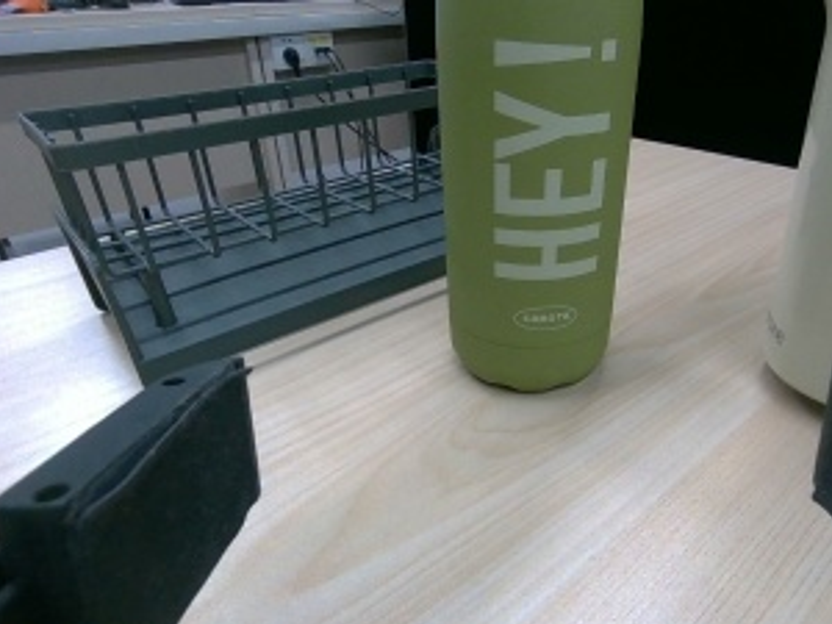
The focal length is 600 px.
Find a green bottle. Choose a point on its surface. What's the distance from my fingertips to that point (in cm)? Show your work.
Where the fingertips would meet: at (539, 373), depth ≈ 11.4 cm
Green bottle: at (539, 56), depth ≈ 18.2 cm
Ahead = object depth - fingertip depth = 18.2 - 11.4 = 6.8 cm
Right of the fingertips ≈ 0.6 cm
Down from the fingertips ≈ -9.1 cm
Total distance = sqrt(ahead^2 + right^2 + down^2) = sqrt(6.8^2 + 0.6^2 + (-9.1)^2) = 11.4 cm
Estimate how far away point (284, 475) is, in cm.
21.3
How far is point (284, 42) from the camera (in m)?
1.55
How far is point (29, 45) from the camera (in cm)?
119.2
